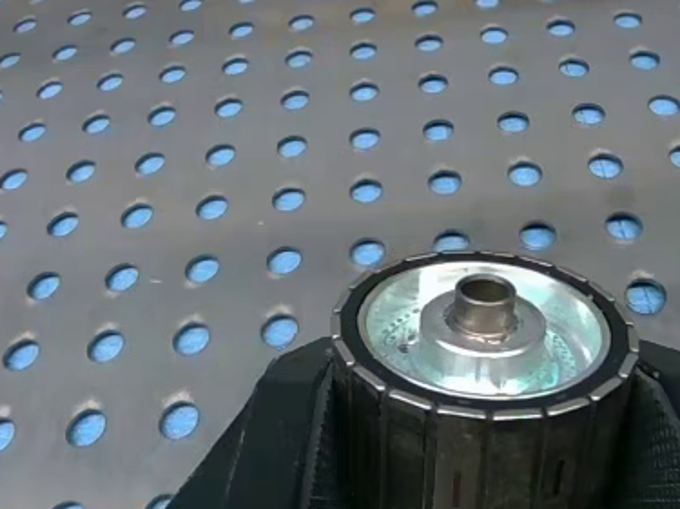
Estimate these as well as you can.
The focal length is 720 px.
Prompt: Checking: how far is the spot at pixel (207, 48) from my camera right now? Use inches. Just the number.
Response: 7.9

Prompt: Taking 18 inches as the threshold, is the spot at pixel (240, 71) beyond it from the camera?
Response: no

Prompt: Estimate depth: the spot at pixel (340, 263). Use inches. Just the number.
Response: 5.6

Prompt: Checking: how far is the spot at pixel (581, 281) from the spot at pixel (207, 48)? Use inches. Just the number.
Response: 5.5

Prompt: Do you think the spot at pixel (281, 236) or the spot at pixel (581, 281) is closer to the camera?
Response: spot at pixel (581, 281)

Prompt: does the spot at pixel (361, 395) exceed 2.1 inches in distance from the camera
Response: yes

